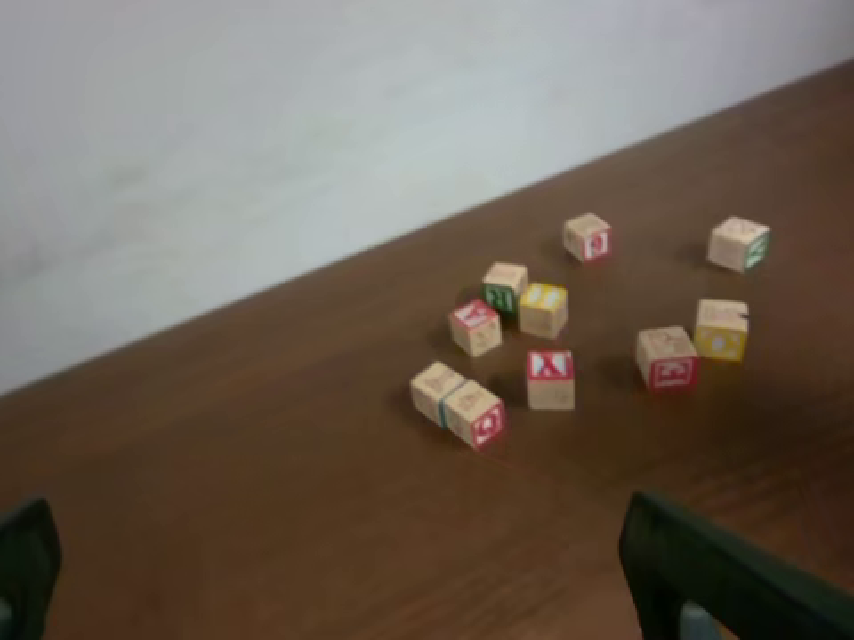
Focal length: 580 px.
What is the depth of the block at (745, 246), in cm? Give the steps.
Physical size ≈ 4.5 cm
Endpoints: (710, 236), (765, 252)
Size in the image = √((765 - 710)² + (252 - 236)²) = 57 px
Depth = focal length × physical size / size in the image = 580 × 4.5 / 57 = 45.8 cm
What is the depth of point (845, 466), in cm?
33.4
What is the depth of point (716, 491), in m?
0.342
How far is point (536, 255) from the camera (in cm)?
56.8
